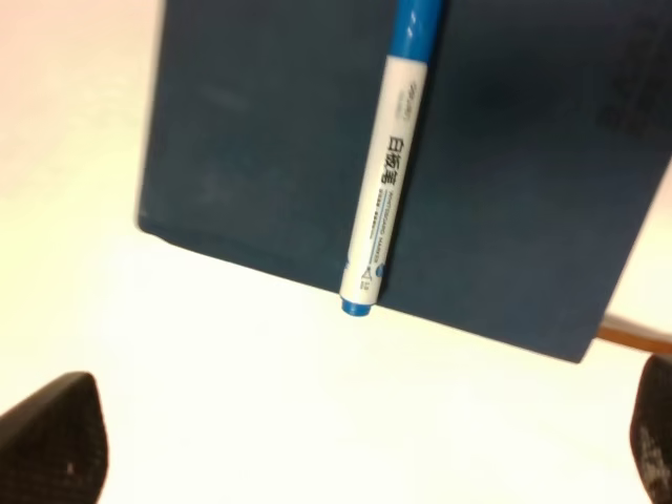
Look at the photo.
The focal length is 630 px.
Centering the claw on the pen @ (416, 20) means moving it 0.025 m right and 0.064 m up.
